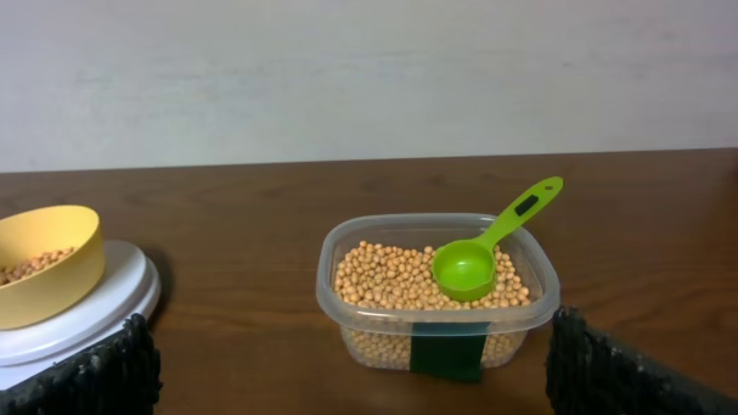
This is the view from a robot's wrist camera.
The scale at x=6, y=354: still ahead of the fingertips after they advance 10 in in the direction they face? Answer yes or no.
no
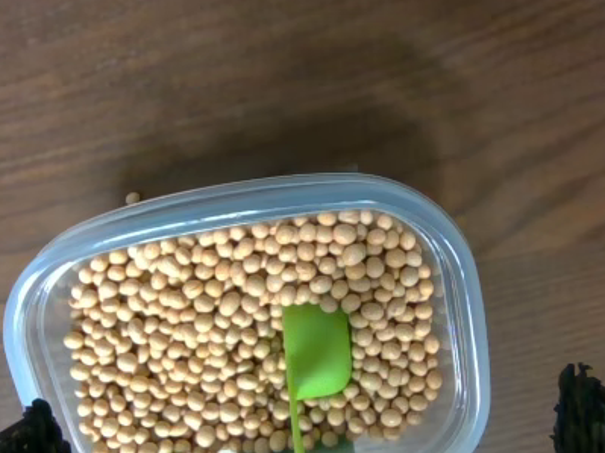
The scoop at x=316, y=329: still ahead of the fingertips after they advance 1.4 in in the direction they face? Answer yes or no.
yes
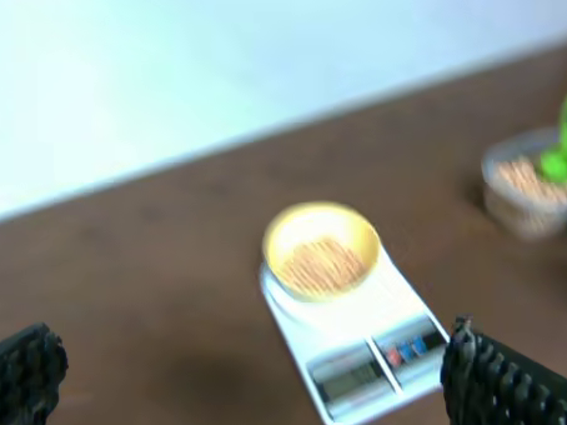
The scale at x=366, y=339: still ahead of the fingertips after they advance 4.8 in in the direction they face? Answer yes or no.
yes
